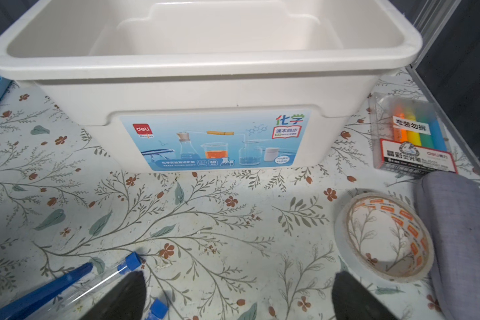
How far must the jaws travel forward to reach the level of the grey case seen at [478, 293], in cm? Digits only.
6.1
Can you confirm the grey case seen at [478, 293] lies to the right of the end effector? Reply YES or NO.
YES
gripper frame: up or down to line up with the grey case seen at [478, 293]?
down
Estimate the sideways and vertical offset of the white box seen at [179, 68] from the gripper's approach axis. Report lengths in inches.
left: 1.5, then up: 2.7
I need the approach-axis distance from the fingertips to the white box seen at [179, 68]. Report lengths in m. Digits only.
0.102
